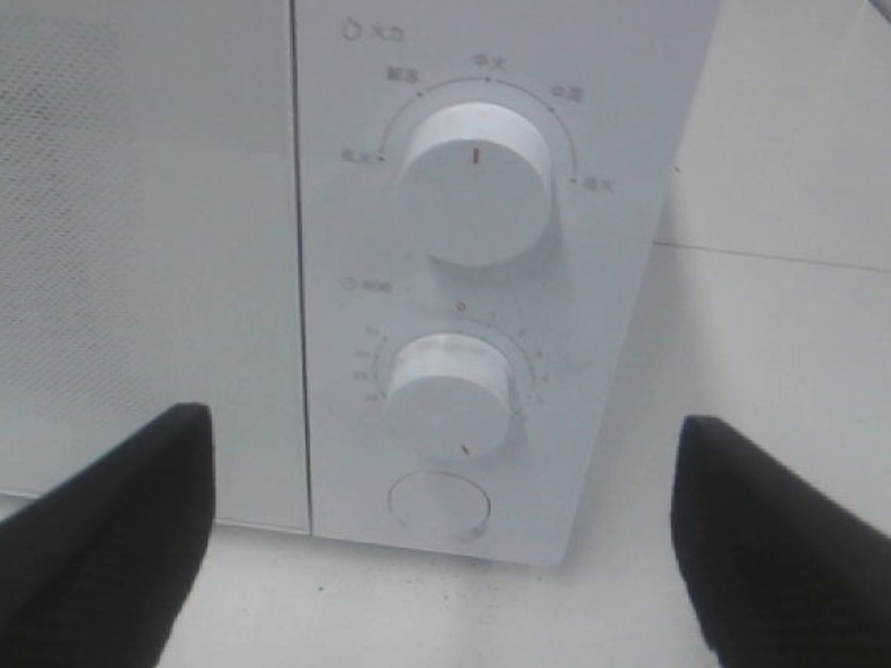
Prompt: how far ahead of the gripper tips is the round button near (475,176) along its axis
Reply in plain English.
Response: Depth-wise, along the approach, the round button near (475,176) lies in front of the fingers by 7.2 cm.

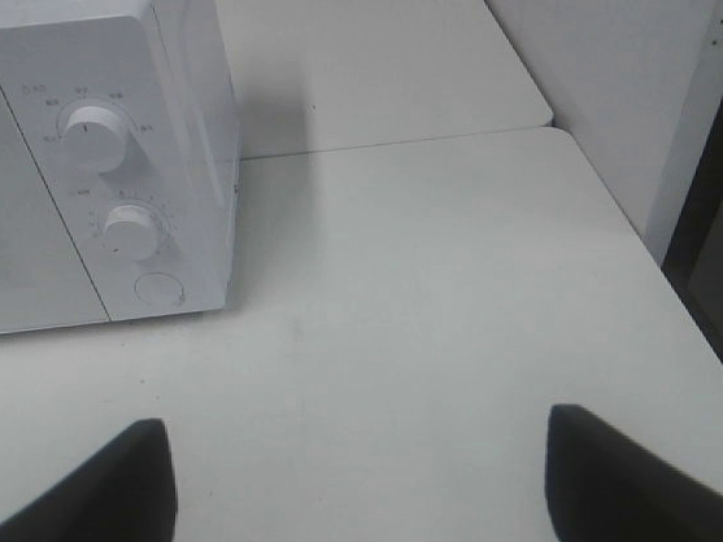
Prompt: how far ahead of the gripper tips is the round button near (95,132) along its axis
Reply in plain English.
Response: Depth-wise, along the approach, the round button near (95,132) lies in front of the fingers by 29.4 cm.

